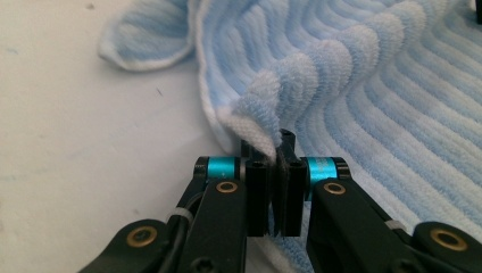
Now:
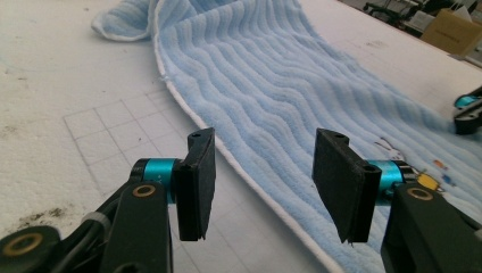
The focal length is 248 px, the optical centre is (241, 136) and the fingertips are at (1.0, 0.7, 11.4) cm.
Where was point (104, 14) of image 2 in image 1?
[115, 24]
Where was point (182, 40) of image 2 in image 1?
[253, 49]
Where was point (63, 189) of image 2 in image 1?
out of view
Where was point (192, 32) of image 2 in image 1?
[268, 28]
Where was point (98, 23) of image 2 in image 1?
[108, 45]
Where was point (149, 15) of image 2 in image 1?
[190, 12]
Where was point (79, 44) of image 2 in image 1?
[84, 91]
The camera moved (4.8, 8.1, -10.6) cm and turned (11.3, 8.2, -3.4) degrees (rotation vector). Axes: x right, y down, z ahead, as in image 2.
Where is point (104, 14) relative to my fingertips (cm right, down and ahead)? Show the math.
Match in image 1: (115, 24)
Lens distortion: small
Corrected for the turn = (115, 24) rotated by (-11.3, -8.2, 3.4) degrees = (84, 64)
Shift in y = 64 − 14 = 50 px
Pixels from centre = 64 − 136 = -72 px
Depth = (focal length × move down − pixels from centre × move ahead) ÷ shift = (248 × 8.1 − (-72) × (-10.6)) ÷ 50 = (2008.8 − 763.2) ÷ 50 = 1245.6 ÷ 50 = 24.9 cm
Right of the camera ≈ -13.9 cm
Down from the camera ≈ -12.4 cm
From the fingertips = (right, down, depth) − fingertips = (-13.9, -12.4, 24.9) − (1.0, 0.7, 11.4) = (-14.9, -13.1, 13.5) cm
Between the fingers? no
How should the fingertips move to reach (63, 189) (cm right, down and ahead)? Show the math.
Match in image 1: out of view, so can't triangulate
Depth by eye ≈ 13.2 cm
Right of the camera = (x − centre x) × depth ÷ focal length = (63 − 241) × 13.2 ÷ 248 = -9.5 cm
Down from the camera = (y − centre y) × depth ÷ focal length = (189 − 136) × 13.2 ÷ 248 = 2.8 cm
From the fingertips = (right, down, depth) − fingertips = (-9.5, 2.8, 13.2) − (1.0, 0.7, 11.4) = (-10.5, 2.1, 1.8) cm
Between the fingers? no
